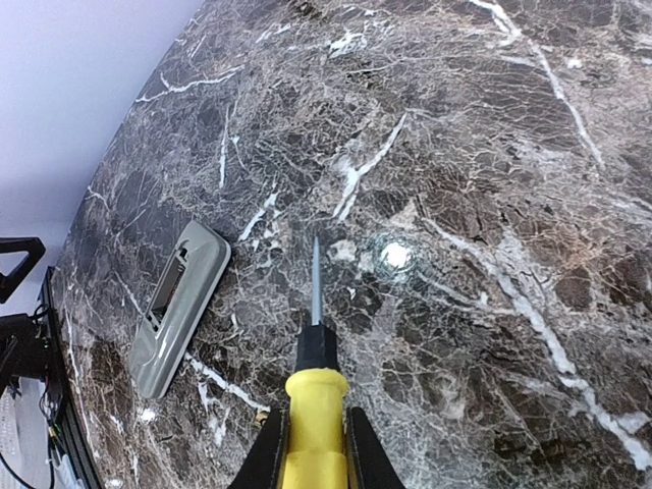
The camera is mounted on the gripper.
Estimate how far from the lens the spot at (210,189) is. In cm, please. Somewhere near 26.2 centimeters.
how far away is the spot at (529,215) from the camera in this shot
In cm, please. Roughly 13.0 centimeters.
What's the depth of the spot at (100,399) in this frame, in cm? Its depth is about 28.6 centimeters.
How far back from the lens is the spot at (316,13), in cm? That's 26.3 centimeters.
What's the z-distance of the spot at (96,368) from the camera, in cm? It's about 30.6 centimeters away.
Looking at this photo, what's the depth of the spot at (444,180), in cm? Looks like 15.7 centimeters.
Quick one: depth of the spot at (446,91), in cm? The camera is 16.9 centimeters from the spot at (446,91).
